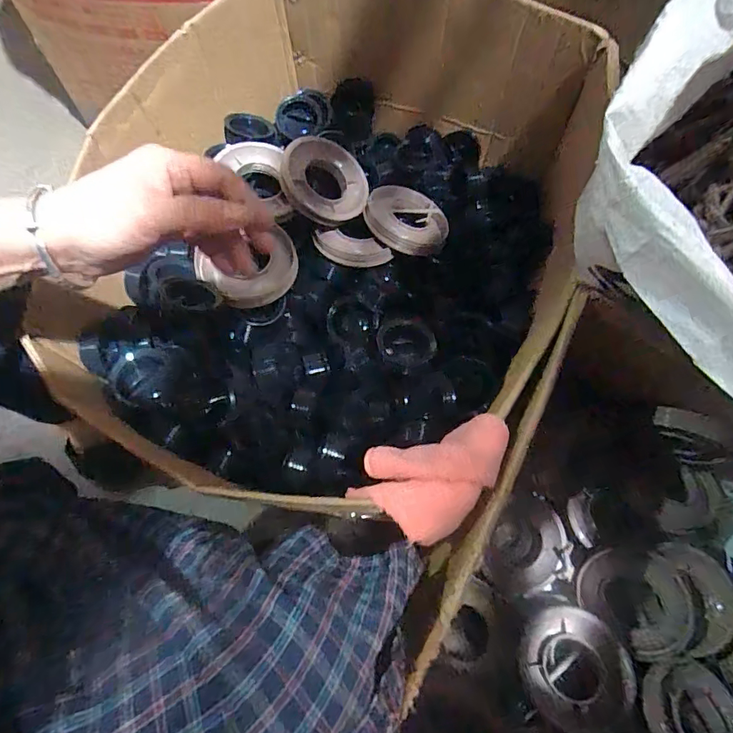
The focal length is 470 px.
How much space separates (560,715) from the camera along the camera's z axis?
1.732 feet

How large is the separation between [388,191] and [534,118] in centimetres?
23.7

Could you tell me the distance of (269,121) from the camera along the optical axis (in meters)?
0.722

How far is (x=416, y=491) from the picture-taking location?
1.183ft

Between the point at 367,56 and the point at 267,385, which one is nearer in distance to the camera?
the point at 267,385

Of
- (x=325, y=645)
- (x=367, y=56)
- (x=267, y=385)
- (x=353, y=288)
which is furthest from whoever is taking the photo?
(x=367, y=56)

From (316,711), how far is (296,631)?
0.038 metres

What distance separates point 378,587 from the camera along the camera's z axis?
32.2 centimetres

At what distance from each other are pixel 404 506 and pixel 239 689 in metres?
0.162

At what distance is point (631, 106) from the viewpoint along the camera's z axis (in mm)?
239

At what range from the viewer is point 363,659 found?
0.267 meters

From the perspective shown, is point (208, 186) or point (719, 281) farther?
point (208, 186)

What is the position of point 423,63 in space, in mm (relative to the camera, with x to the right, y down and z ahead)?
(84, -450, 691)

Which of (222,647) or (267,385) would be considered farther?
(267,385)

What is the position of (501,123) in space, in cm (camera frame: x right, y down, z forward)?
(20.5, -36.7, 70.5)

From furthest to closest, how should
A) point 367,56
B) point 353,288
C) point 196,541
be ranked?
1. point 367,56
2. point 353,288
3. point 196,541

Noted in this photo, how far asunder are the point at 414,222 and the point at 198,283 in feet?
1.013

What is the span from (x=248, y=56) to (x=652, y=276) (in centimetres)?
62.4

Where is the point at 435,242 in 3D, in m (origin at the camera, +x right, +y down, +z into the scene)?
(0.098, -0.176, 0.661)

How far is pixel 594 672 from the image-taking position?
1.778 ft

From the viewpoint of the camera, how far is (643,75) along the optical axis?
238 millimetres

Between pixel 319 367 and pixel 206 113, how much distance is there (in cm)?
40.2

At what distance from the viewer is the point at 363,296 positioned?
625mm
